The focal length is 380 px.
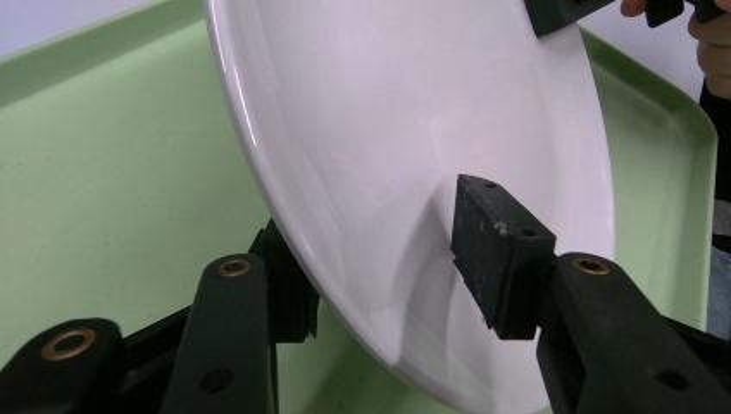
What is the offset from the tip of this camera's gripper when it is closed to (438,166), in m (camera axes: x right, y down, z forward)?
(0.014, -0.015, 0.010)

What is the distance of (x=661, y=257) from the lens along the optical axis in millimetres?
184

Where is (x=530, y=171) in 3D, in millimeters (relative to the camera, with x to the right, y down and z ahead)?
(73, -16, 166)

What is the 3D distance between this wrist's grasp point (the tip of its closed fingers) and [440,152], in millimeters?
28

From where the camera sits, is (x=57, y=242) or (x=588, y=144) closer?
(x=57, y=242)

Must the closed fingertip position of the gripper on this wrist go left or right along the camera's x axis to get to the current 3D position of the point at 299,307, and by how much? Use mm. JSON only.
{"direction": "left", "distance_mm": 24}

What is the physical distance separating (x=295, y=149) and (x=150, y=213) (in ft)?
0.245

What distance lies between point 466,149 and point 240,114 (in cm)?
9.4

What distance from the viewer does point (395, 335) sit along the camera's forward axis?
0.276 ft

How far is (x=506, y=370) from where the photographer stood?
4.02 inches

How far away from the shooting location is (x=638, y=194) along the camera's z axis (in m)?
0.204

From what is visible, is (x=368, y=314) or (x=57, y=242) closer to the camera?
(x=368, y=314)

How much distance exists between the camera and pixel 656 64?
0.988 feet

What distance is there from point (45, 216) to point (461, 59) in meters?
0.154

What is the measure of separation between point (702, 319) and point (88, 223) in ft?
0.773

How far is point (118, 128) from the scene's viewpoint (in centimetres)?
13.7

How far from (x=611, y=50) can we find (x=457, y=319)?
246mm

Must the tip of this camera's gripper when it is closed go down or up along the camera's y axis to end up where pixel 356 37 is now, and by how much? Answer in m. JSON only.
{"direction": "up", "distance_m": 0.048}

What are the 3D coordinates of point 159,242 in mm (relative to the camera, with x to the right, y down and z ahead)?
(-68, 11, 122)

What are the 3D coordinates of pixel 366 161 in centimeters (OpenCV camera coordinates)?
(0.0, -1.2, 9.7)

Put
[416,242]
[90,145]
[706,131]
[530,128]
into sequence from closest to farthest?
[416,242] → [90,145] → [530,128] → [706,131]

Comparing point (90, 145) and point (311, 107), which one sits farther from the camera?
point (90, 145)

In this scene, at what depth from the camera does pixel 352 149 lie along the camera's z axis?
0.094 meters

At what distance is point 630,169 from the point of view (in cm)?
21.2

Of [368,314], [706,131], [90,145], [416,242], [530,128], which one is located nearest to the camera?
[368,314]

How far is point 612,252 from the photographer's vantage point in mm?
166

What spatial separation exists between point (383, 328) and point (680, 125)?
26.9cm
